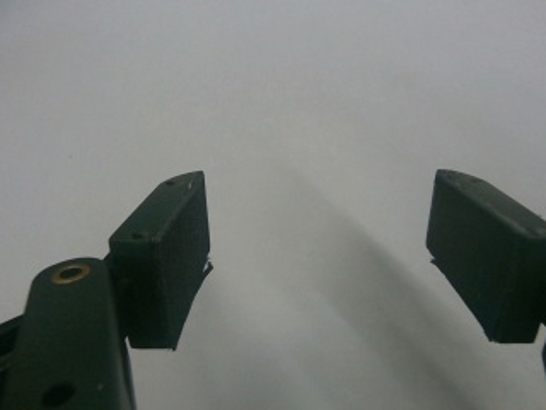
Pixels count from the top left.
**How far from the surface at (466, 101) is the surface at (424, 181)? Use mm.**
45 millimeters

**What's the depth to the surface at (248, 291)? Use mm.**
142 millimeters

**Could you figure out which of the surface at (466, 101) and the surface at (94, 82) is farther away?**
The surface at (94, 82)

